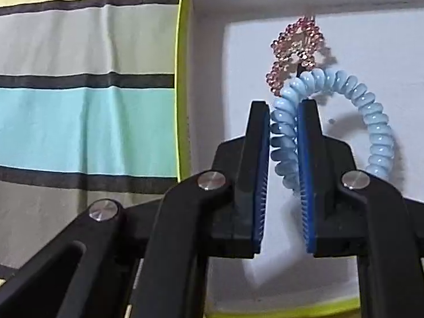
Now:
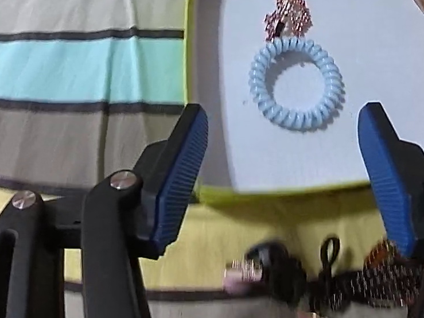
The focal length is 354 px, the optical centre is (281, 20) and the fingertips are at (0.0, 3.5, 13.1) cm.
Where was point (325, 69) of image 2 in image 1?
[371, 120]
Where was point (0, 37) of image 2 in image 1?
out of view
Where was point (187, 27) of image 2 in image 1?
[178, 72]
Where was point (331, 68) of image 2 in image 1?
[378, 119]
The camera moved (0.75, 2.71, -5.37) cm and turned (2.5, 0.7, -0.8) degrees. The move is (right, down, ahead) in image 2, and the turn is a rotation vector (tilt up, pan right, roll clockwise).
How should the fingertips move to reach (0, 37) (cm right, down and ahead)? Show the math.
Match in image 1: out of view, so can't triangulate
Depth ≈ 19.5 cm
Right of the camera ≈ -20.2 cm
Down from the camera ≈ 1.2 cm
Offset = (right, down, depth) - fingertips = (-20.2, 1.2, 19.5) - (0.0, 3.5, 13.1) = (-20.2, -2.3, 6.4) cm
Between the fingers? no
